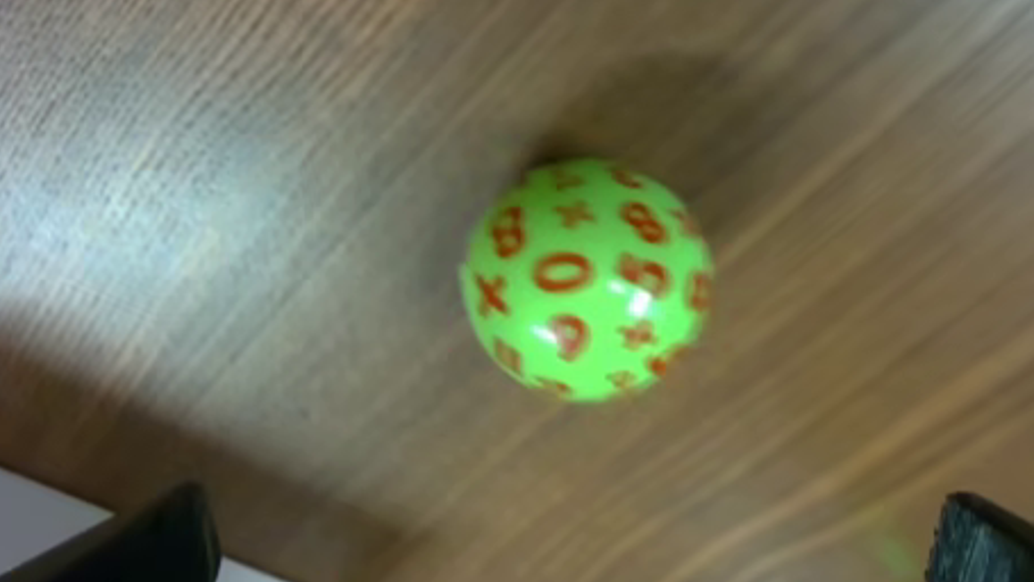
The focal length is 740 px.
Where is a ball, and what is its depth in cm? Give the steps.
Position in the image: (589, 264)
Endpoints: (501, 367), (673, 195)
Size in pixels = √((673 - 501)² + (367 - 195)²) = 243 px
Real size ≈ 6.1 cm
Distance = focal length × real size / size in pixels = 740 × 6.1 / 243 = 18.6 cm
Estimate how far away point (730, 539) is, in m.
0.311
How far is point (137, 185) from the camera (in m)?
0.219
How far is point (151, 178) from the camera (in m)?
0.218
